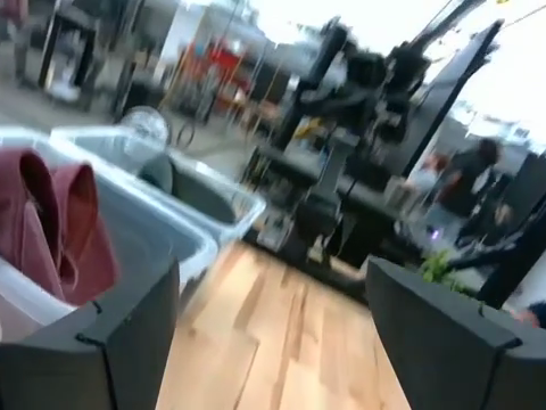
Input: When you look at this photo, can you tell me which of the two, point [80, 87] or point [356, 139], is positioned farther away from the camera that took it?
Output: Point [80, 87].
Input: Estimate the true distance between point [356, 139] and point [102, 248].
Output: Approx. 40.5 cm.
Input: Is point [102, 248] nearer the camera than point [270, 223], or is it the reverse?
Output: Point [102, 248].
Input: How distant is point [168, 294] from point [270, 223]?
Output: Approx. 68.9 cm.
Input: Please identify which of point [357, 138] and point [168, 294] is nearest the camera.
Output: Point [168, 294].
